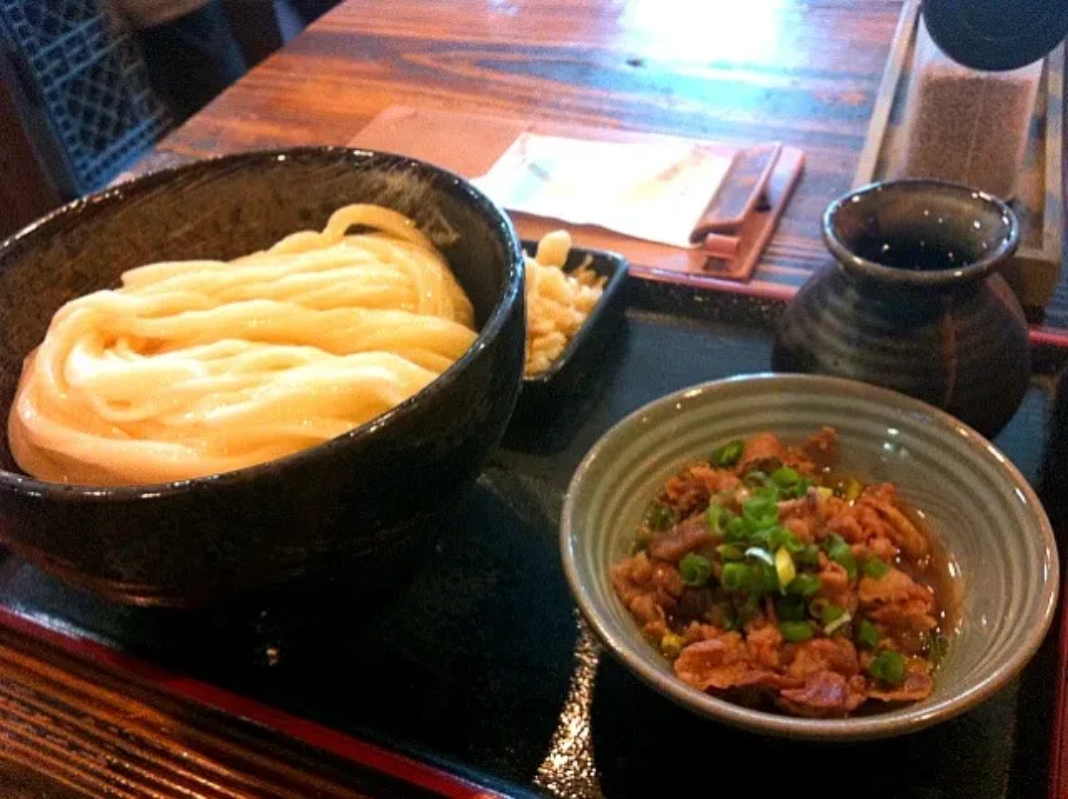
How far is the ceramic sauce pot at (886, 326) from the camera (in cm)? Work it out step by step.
Edge pixels: (785, 308), (1029, 386)
Physical span ≈ 9.7 cm
Span in pixels = √((1029 − 785)² + (386 − 308)²) = 256 px
Focal length ≈ 1050 px
Depth = focal length × physical span ÷ span in pixels = 1050 × 9.7 ÷ 256 = 39.8 cm
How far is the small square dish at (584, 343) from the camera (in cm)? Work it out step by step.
Edge pixels: (606, 251), (546, 420)
Physical span ≈ 8.0 cm
Span in pixels = √((606 − 546)² + (420 − 251)²) = 179 px
Depth = focal length × physical span ÷ span in pixels = 1050 × 8.0 ÷ 179 = 46.9 cm
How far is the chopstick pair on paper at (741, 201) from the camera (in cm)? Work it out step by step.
Edge pixels: (760, 144), (709, 257)
Physical span ≈ 6.7 cm
Span in pixels = √((760 − 709)² + (257 − 144)²) = 124 px
Depth = focal length × physical span ÷ span in pixels = 1050 × 6.7 ÷ 124 = 56.7 cm
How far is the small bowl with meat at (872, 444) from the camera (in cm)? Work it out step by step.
Edge pixels: (560, 556), (1057, 556)
Physical span ≈ 17.0 cm
Span in pixels = 1057 − 560 = 497 px
Depth = focal length × physical span ÷ span in pixels = 1050 × 17.0 ÷ 497 = 35.9 cm
